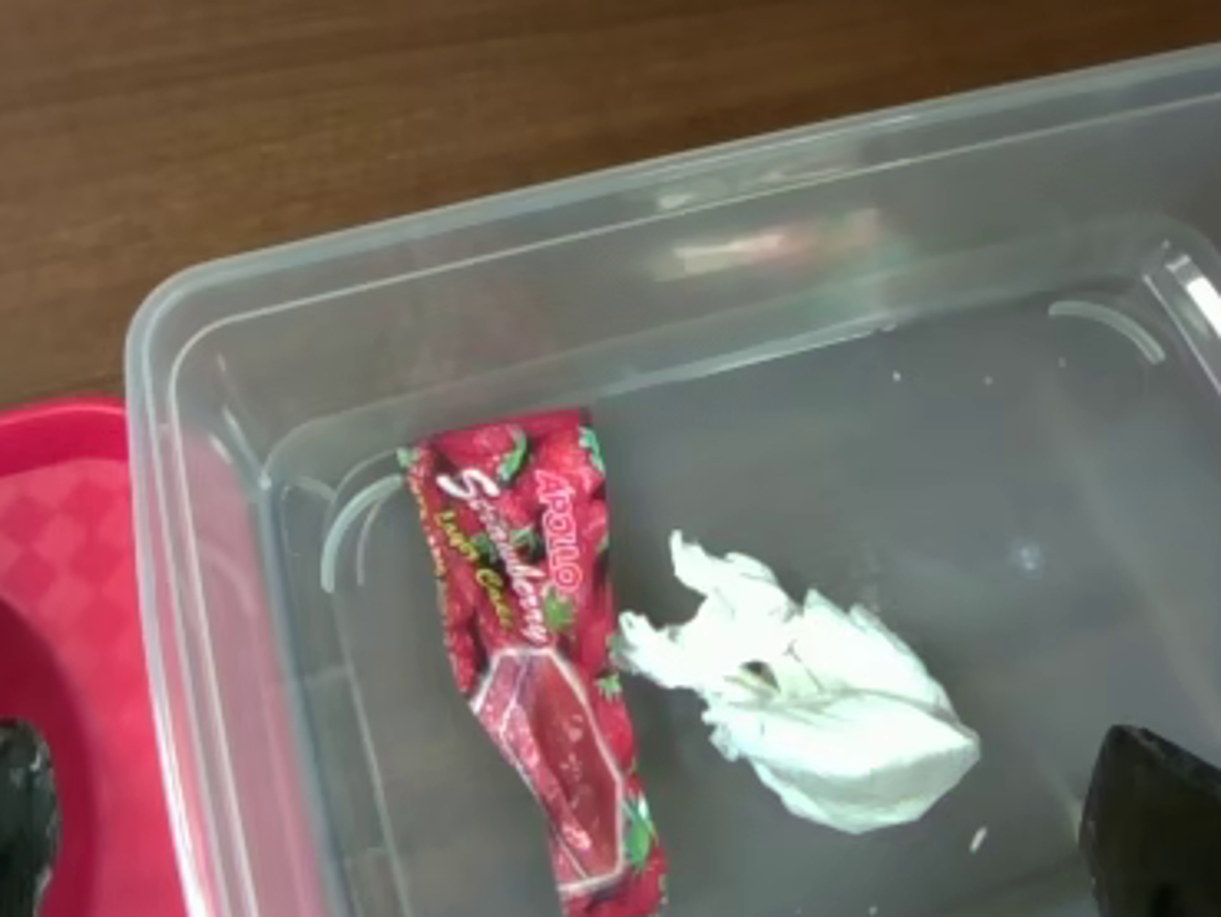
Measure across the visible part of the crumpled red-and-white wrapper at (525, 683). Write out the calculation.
Physical size ≈ 4.0 cm
Endpoints: (463, 698), (615, 662)
Size in the image = √((615 - 463)² + (698 - 662)²) = 156 px
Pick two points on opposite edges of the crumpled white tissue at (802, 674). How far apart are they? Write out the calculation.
Physical size ≈ 5.1 cm
Endpoints: (728, 758), (862, 607)
Size in the image = √((862 - 728)² + (758 - 607)²) = 202 px
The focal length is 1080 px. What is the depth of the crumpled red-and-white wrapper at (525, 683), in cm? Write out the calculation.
Distance from the camera = focal length · physical size / size in the image = 1080 · 4.0 / 156 = 27.7 cm
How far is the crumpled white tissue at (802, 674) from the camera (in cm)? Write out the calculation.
Distance from the camera = focal length · physical size / size in the image = 1080 · 5.1 / 202 = 27.3 cm
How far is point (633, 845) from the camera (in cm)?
25.7
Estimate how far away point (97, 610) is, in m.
0.293
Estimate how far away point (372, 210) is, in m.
0.358
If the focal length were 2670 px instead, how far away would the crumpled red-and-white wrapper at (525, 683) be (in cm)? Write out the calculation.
Distance from the camera = focal length · physical size / size in the image = 2670 · 4.0 / 156 = 68.5 cm
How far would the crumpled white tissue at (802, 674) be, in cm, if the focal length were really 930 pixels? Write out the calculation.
Distance from the camera = focal length · physical size / size in the image = 930 · 5.1 / 202 = 23.5 cm
